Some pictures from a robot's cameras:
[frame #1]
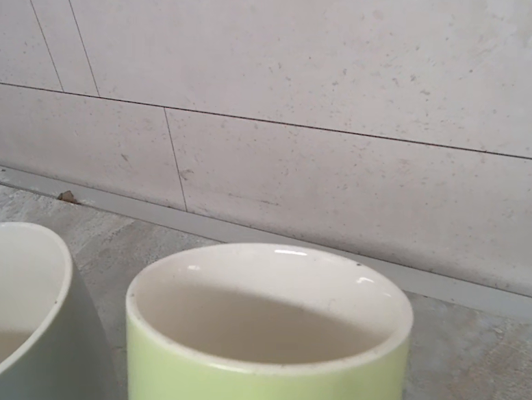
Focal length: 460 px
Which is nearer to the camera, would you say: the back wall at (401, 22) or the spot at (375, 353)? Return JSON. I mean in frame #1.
{"estimate": "spot at (375, 353)"}

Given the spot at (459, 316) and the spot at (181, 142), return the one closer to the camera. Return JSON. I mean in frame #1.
{"estimate": "spot at (459, 316)"}

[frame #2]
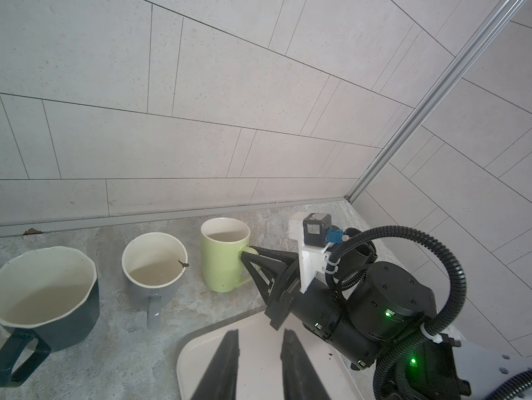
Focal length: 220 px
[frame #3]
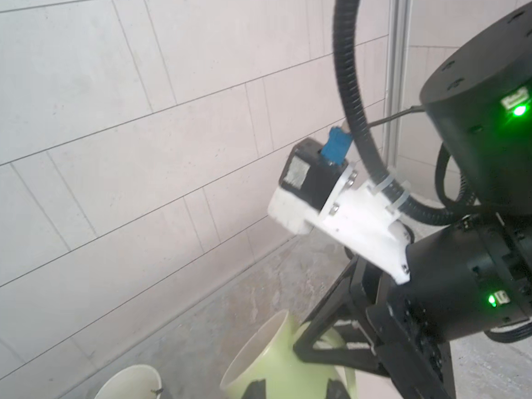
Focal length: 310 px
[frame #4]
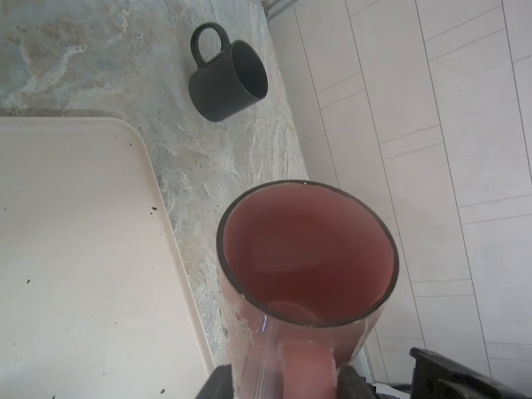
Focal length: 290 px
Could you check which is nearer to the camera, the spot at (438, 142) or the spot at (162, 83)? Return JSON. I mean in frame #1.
{"estimate": "spot at (438, 142)"}

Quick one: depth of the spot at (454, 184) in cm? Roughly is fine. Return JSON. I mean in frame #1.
{"estimate_cm": 27}

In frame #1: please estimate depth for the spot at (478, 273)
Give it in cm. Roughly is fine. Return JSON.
{"estimate_cm": 30}

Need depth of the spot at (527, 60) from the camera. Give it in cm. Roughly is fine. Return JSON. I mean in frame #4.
{"estimate_cm": 51}

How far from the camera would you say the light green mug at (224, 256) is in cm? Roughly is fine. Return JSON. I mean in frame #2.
{"estimate_cm": 34}

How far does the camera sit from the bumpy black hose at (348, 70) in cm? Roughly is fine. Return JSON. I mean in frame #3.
{"estimate_cm": 14}

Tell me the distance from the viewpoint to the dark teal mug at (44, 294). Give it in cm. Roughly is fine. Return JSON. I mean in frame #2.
{"estimate_cm": 25}

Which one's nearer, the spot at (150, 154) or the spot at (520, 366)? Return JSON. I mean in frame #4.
{"estimate": "spot at (150, 154)"}

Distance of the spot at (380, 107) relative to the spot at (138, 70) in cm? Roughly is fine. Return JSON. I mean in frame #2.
{"estimate_cm": 58}

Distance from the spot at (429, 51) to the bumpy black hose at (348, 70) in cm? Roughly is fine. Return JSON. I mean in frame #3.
{"estimate_cm": 67}

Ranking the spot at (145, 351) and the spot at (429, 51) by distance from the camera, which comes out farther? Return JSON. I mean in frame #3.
{"estimate": "spot at (429, 51)"}

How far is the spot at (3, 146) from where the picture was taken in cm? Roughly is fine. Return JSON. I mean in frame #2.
{"estimate_cm": 29}

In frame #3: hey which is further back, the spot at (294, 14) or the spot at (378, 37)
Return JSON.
{"estimate": "spot at (378, 37)"}

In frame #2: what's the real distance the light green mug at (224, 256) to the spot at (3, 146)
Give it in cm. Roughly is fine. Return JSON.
{"estimate_cm": 33}

